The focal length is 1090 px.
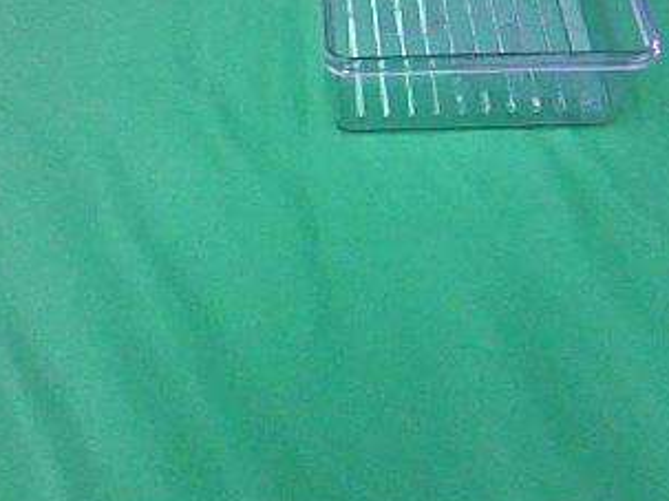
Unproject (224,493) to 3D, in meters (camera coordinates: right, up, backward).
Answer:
(-0.037, -0.079, -0.373)

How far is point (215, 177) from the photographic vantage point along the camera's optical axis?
0.44 meters

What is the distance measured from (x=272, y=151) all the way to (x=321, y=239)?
48 mm

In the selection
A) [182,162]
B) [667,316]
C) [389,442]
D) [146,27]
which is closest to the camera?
[389,442]

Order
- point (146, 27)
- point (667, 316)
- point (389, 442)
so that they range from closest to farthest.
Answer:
point (389, 442) → point (667, 316) → point (146, 27)

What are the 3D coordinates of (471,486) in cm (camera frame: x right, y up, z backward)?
(4.6, -7.8, -37.8)

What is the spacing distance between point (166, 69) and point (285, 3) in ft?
0.22

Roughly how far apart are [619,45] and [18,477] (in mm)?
295

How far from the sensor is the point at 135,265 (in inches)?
16.49

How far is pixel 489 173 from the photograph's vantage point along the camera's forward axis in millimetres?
449

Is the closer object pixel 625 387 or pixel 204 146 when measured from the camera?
pixel 625 387

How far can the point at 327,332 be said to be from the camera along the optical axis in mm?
407

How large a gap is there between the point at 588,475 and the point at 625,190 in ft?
0.41

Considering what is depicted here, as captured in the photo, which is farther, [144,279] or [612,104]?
[612,104]

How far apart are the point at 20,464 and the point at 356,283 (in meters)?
0.13

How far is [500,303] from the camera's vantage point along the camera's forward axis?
41.6cm

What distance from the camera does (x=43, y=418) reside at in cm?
38.5

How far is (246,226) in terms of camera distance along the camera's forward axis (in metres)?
0.43

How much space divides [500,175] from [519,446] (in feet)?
0.38

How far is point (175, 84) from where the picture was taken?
18.47 inches

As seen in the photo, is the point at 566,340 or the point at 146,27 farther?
the point at 146,27

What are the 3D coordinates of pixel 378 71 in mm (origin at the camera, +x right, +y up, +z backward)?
(18, 71, -426)

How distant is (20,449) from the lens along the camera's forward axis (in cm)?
37.9
